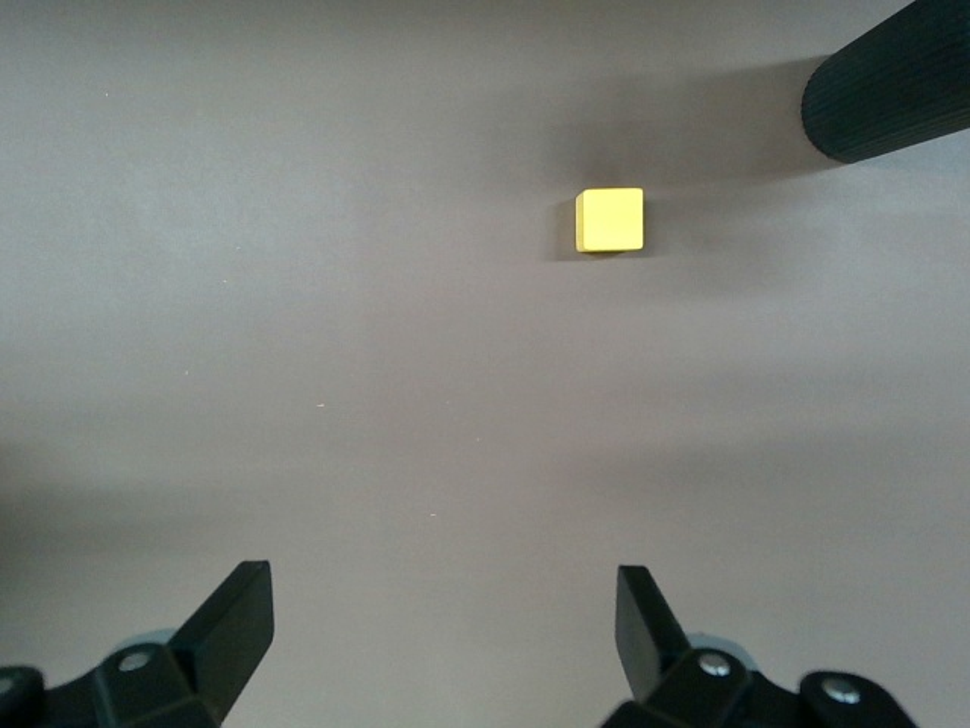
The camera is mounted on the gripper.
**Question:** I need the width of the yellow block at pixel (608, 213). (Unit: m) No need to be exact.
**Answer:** approximately 0.05m

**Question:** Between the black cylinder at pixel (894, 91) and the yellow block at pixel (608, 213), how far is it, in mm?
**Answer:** approximately 208mm

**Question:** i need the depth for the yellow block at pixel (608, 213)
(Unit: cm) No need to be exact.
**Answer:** approximately 48cm

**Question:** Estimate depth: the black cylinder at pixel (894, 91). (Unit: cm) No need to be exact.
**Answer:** approximately 40cm

